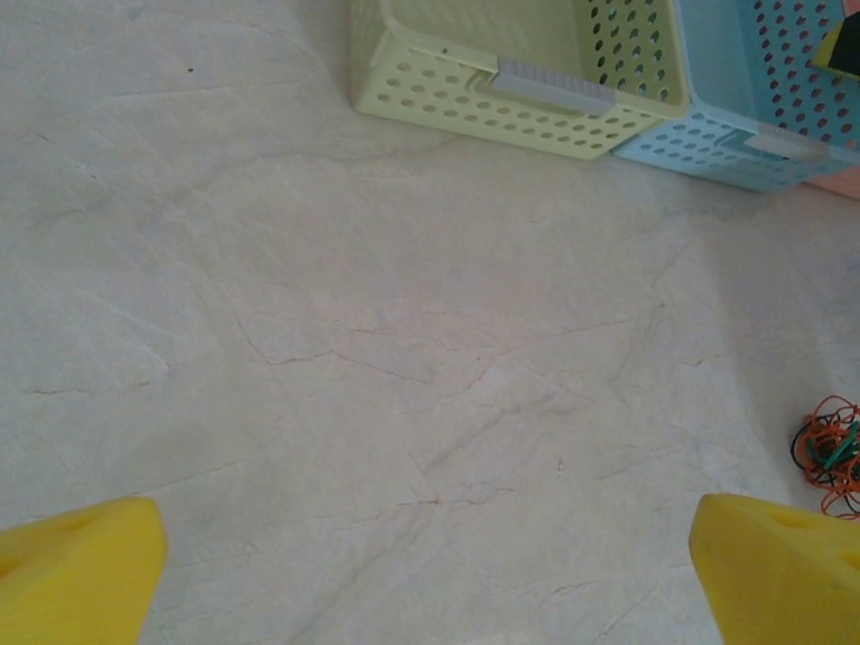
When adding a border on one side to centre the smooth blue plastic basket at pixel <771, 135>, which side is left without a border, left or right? left
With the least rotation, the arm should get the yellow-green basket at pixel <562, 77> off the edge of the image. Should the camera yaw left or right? left
